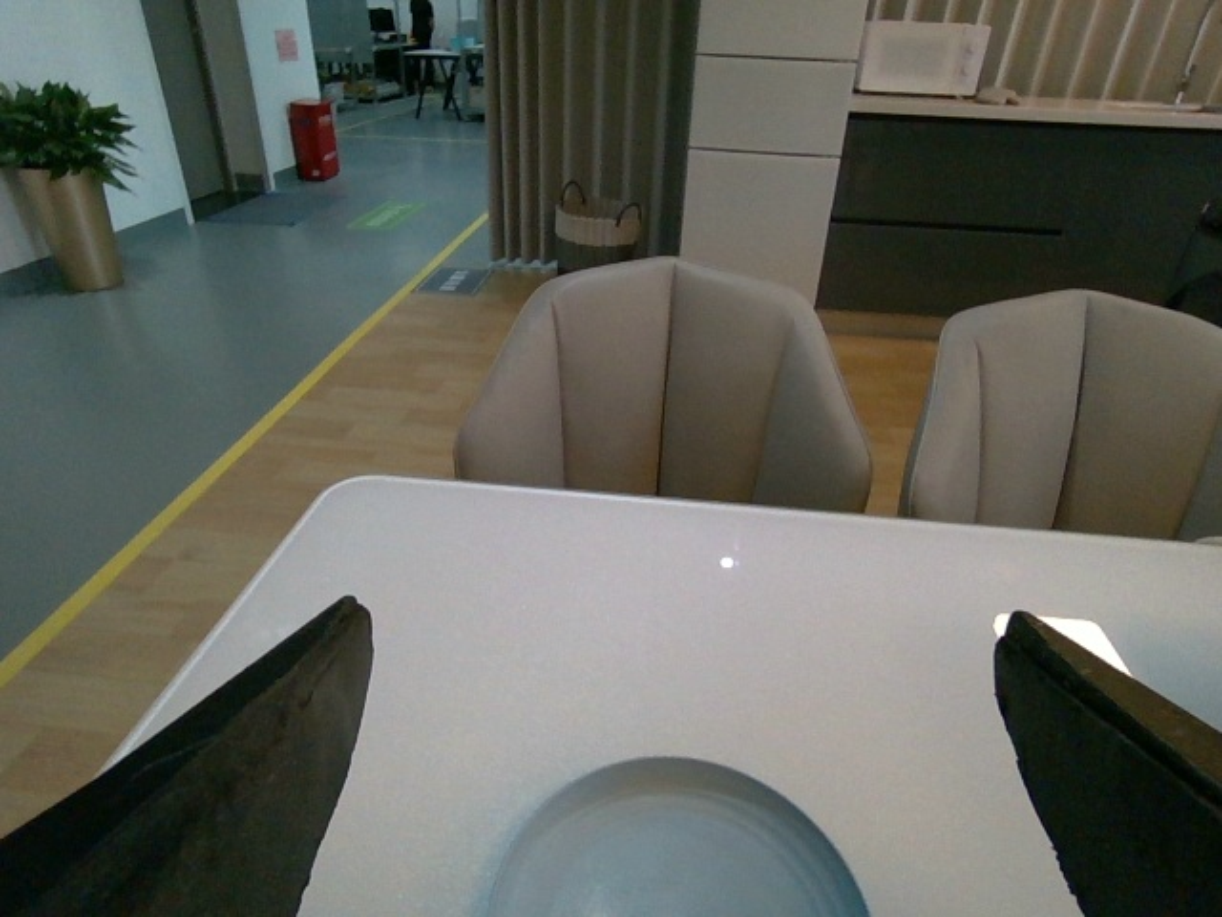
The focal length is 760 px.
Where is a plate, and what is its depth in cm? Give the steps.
Location: (652, 835)
Opposite edges: (516, 837), (825, 837)
Span in the image = 825 - 516 = 309 px
Real span ≈ 17.6 cm
Depth = focal length * real span / span in the image = 760 * 17.6 / 309 = 43.3 cm
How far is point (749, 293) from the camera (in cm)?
89.8
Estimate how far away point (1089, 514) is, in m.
0.919
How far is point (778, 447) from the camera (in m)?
0.903
